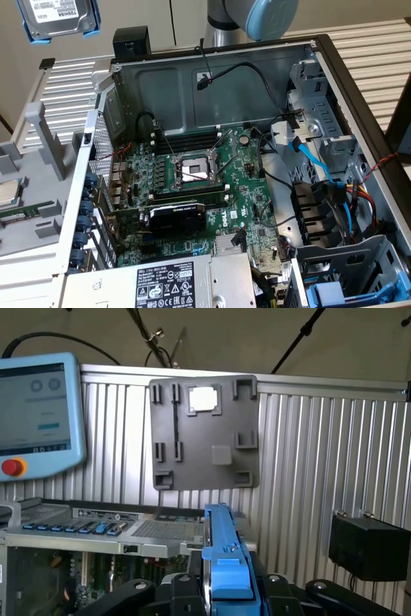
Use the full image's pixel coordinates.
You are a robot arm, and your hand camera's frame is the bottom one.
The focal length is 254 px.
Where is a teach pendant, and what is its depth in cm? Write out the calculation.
Location: (38, 411)
Edge pixels: (34, 355), (44, 477)
Span in pixels = √((44 - 34)² + (477 - 355)²) = 122 px
Actual span ≈ 22.7 cm
Depth = focal length · actual span / span in pixels = 254 · 22.7 / 122 = 47.3 cm
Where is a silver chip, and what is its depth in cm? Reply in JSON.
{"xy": [203, 398], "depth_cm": 47.2}
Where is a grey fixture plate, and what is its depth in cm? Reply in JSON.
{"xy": [205, 430], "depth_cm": 48.7}
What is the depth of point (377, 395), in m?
0.482
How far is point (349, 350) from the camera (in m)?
1.283
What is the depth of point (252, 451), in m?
0.490
